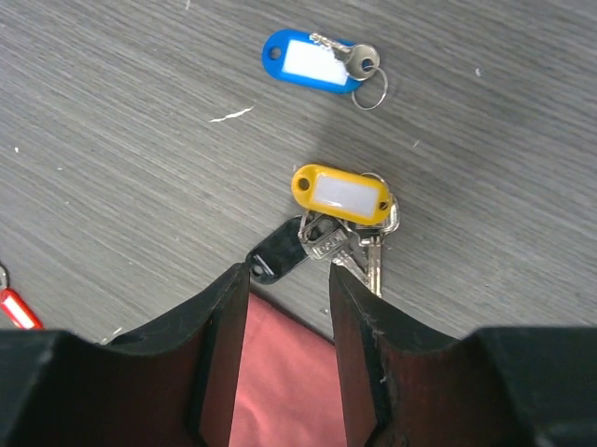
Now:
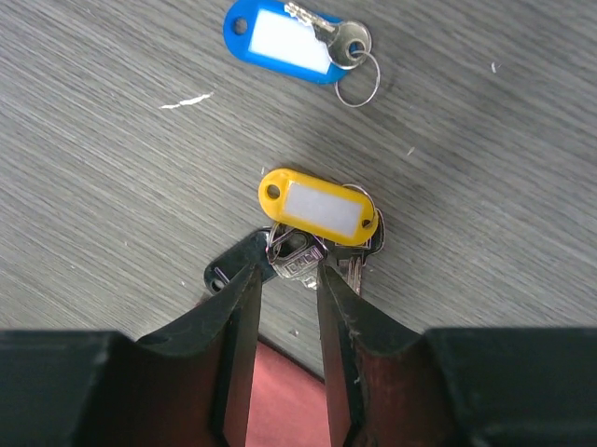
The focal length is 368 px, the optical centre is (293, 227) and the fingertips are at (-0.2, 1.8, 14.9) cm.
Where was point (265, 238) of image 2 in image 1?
[298, 225]
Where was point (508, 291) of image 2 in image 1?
[509, 260]
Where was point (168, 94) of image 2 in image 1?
[216, 110]
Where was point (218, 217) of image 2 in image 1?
[257, 210]
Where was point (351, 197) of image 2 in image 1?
[369, 184]
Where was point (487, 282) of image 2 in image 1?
[490, 252]
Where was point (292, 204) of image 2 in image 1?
[320, 193]
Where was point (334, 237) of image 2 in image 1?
[356, 218]
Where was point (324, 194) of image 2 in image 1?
[346, 183]
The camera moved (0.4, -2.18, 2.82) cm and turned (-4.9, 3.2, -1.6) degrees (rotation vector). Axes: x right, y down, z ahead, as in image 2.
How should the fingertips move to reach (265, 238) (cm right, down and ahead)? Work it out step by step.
In image 1: (298, 225)
Lens distortion: small
Without the rotation = (298, 225) rotated by (4.9, -3.2, 1.6) degrees = (278, 193)
Parallax in y = 193 - 238 = -45 px
Pixels from centre = 193 - 227 = -34 px
Depth = (focal length · move down - pixels from centre · move ahead) / parallax = (368 · (-2.18) - (-34) · 2.82) / (-45) = (-802.24 - (-95.88)) / (-45) = -706.36 / (-45) = 15.7 cm
Right of the camera = (x - centre x) · depth / focal length = (265 - 293) · 15.7 / 368 = -1.2 cm
Down from the camera = (y - centre y) · depth / focal length = (238 - 227) · 15.7 / 368 = 0.5 cm
From the fingertips = (right, down, depth) - fingertips = (-1.2, 0.5, 15.7) - (-0.2, 1.8, 14.9) = (-1.0, -1.3, 0.8) cm
Would the fingertips close on that exact spot? maybe
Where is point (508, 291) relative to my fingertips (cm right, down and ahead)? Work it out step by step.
In image 1: (509, 260)
Lens distortion: small
Without the rotation = (509, 260) rotated by (4.9, -3.2, 1.6) degrees = (481, 233)
Parallax in y = 233 - 291 = -58 px
Pixels from centre = 233 - 227 = 6 px
Depth = (focal length · move down - pixels from centre · move ahead) / parallax = (368 · (-2.18) - 6 · 2.82) / (-58) = (-802.24 - 16.92) / (-58) = -819.16 / (-58) = 14.1 cm
Right of the camera ≈ 8.4 cm
Down from the camera ≈ 2.5 cm
From the fingertips = (right, down, depth) - fingertips = (8.4, 2.5, 14.1) - (-0.2, 1.8, 14.9) = (8.6, 0.7, -0.8) cm
Would the fingertips close on that exact spot? no
